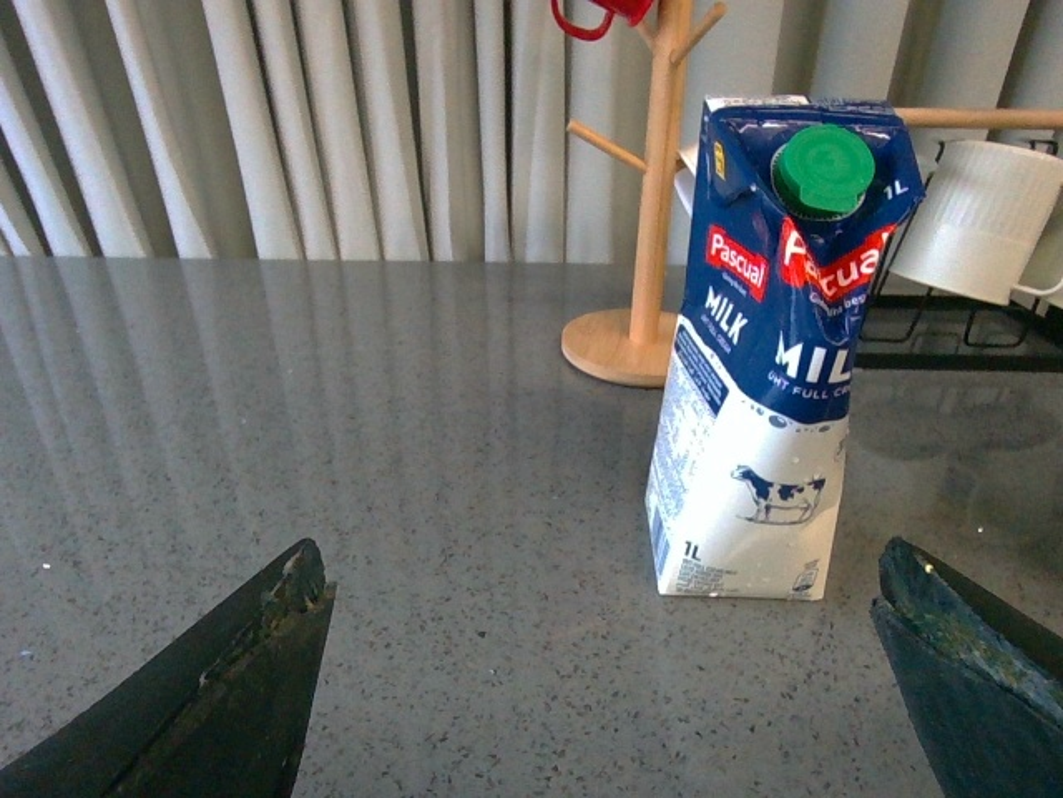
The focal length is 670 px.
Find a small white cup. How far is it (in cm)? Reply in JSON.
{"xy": [975, 228], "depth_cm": 44.4}
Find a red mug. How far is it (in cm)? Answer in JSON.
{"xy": [573, 32], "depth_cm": 42.4}
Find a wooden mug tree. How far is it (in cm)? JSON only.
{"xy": [622, 344], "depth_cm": 51.4}
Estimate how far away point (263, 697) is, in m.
0.079
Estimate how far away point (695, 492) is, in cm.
27.2
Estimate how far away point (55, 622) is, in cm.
28.1
